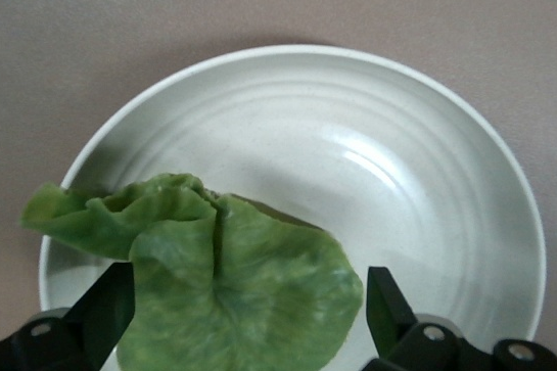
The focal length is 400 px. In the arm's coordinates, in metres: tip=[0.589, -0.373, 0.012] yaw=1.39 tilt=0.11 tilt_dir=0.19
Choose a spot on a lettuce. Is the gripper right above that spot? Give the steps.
Lettuce: pixel (223, 278)
Spot straight below the gripper: (251, 285)
Gap right in the picture ≈ -0.011 m
Gap up in the picture ≈ 0.009 m
Picture right, in the arm's axes = (cos(yaw), sin(yaw)) = (cos(1.39), sin(1.39)) = (0.180, 0.984)
Picture up, in the arm's axes = (-sin(yaw), cos(yaw)) = (-0.984, 0.180)
Move = gap right × picture right + gap up × picture up = -0.011 × (0.180, 0.984) + 0.009 × (-0.984, 0.180) = (-0.011, -0.009) m
New position = tip + move = (0.589, -0.373) + (-0.011, -0.009) = (0.578, -0.382) m
Distance to move = √((-0.011)² + (-0.009)²) = 0.014 m
Lined up (within 0.02 m)? 0.014 < 0.02, so yes
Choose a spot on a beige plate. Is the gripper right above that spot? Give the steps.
Beige plate: pixel (406, 163)
Spot straight below the gripper: (251, 285)
Gap right in the picture ≈ 0.065 m
Gap up in the picture ≈ 0.049 m
Picture right, in the arm's axes = (cos(yaw), sin(yaw)) = (cos(1.39), sin(1.39)) = (0.180, 0.984)
Picture up, in the arm's axes = (-sin(yaw), cos(yaw)) = (-0.984, 0.180)
Move = gap right × picture right + gap up × picture up = 0.065 × (0.180, 0.984) + 0.049 × (-0.984, 0.180) = (-0.037, 0.073) m
New position = tip + move = (0.589, -0.373) + (-0.037, 0.073) = (0.552, -0.300) m
Distance to move = √((-0.037)² + 0.073²) = 0.082 m
Lined up (within 0.02 m)? 0.082 ≥ 0.02, so no
